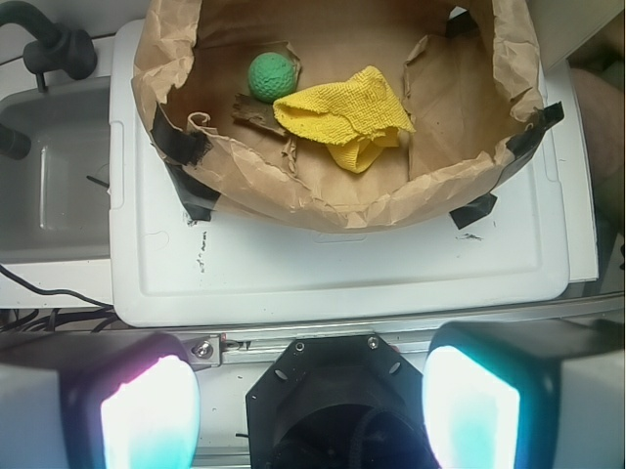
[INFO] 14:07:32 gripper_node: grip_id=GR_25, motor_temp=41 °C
Input: What's the 3D distance the white plastic lid located at (343, 269) to the grey sink basin located at (55, 187)? I need it in mm. Digits only.
Output: 354
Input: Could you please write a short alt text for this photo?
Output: An open brown paper bag with a couple of items inside sits on a white plastic surface, seen from above a robot gripper.
Input: Let me check the distance from the green ball located at (271, 76) to pixel (76, 135). I need it in mm. Digits only.
Output: 266
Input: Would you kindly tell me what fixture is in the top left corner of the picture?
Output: A dark faucet.
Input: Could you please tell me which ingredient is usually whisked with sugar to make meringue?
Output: Egg whites.
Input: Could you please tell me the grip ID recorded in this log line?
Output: The recorded grip ID is GR_25.
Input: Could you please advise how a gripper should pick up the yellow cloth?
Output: Pinch a raised fold and lift gently.
Input: the green ball located at (271, 76) further than 100 mm from cam
Reply YES or NO.
Output: YES
